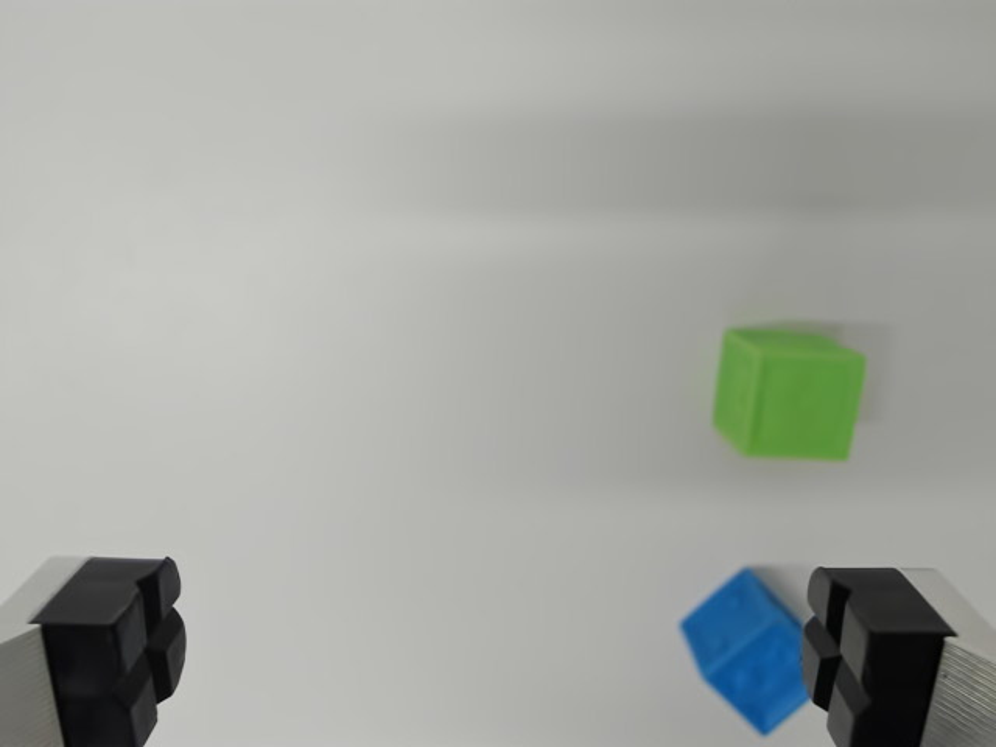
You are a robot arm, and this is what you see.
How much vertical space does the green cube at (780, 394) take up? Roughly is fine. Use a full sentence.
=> As it sits, the green cube at (780, 394) is 5 centimeters tall.
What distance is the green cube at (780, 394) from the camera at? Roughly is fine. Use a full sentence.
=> The green cube at (780, 394) is at a depth of 40 centimeters.
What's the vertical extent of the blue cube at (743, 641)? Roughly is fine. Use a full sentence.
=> As it sits, the blue cube at (743, 641) is 5 centimeters tall.
